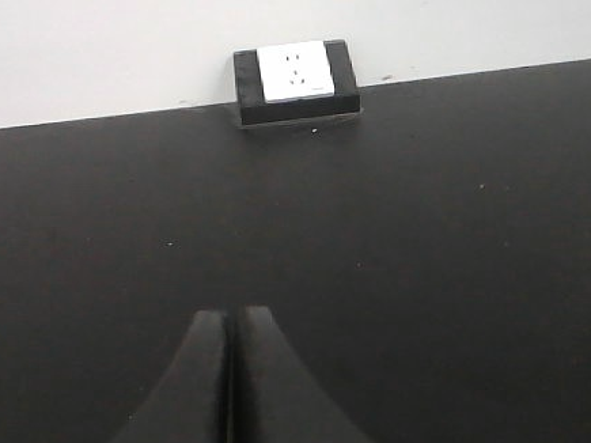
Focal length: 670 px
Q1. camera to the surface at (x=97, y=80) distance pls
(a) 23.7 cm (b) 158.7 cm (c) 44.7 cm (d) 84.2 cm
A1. (d)

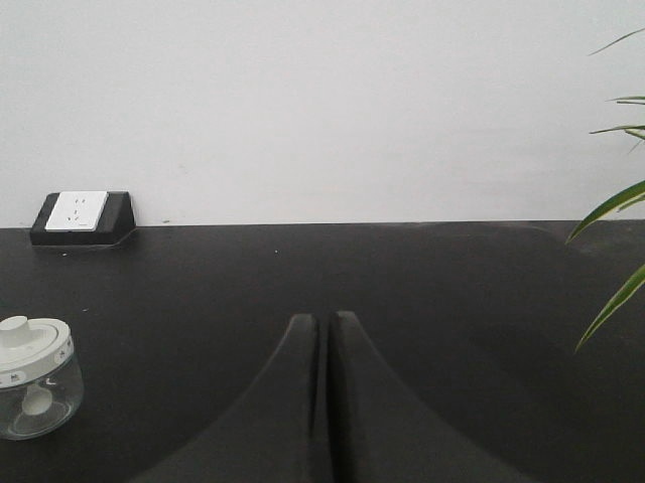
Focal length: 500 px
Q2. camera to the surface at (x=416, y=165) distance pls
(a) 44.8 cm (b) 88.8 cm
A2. (b)

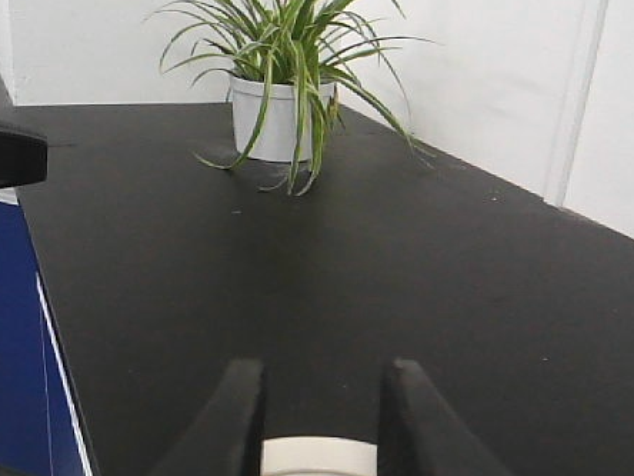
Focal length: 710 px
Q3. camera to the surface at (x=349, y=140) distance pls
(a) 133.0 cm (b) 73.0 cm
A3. (a)

